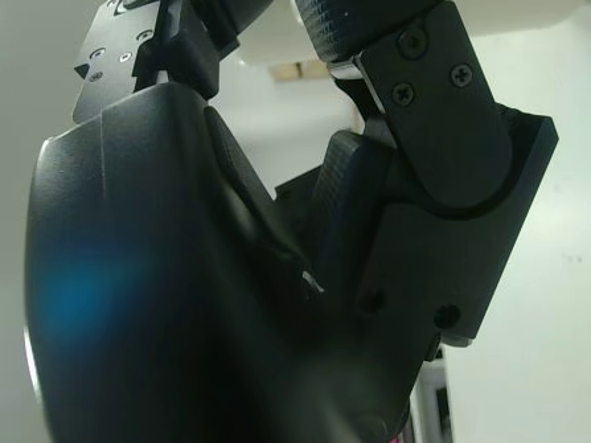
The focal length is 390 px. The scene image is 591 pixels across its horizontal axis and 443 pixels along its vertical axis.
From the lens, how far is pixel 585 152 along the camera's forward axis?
0.641 feet

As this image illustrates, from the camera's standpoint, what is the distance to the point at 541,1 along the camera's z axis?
0.502 ft

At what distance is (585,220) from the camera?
20.6 centimetres

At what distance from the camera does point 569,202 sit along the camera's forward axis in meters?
0.220

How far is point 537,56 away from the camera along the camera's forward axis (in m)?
0.227

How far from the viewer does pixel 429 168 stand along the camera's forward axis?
0.070m

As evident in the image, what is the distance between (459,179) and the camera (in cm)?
7.1

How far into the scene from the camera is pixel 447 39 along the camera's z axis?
65mm

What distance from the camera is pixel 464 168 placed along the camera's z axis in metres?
0.070
